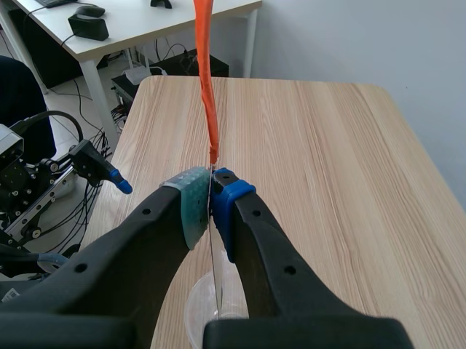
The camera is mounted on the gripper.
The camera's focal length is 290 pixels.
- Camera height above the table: 15.1 inches
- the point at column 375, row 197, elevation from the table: 0.0 inches
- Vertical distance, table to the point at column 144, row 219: 12.1 inches
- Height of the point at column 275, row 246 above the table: 12.4 inches
